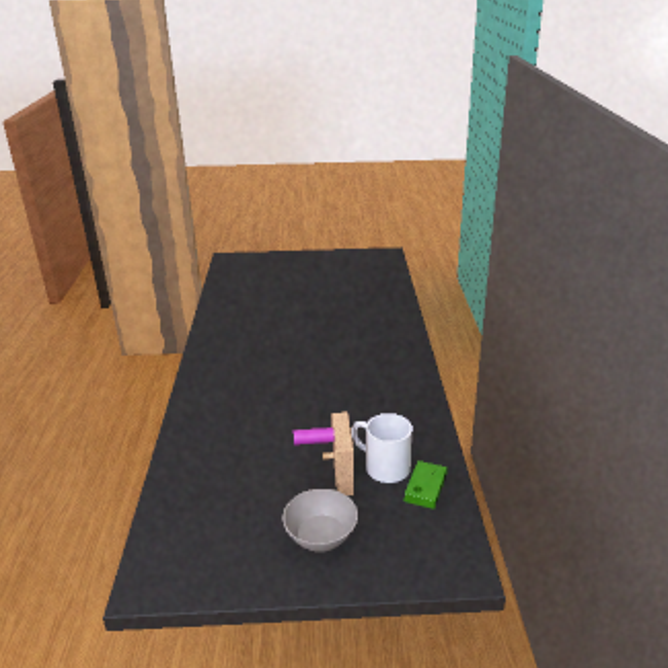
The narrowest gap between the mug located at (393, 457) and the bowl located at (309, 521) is 9.4 centimeters.
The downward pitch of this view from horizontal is 31°.
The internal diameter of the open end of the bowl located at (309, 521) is 10.8 centimeters.
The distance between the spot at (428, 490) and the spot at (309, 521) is 19.7 centimeters.
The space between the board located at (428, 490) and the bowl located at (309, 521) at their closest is 9.7 centimeters.
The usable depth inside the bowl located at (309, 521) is 3.6 centimeters.
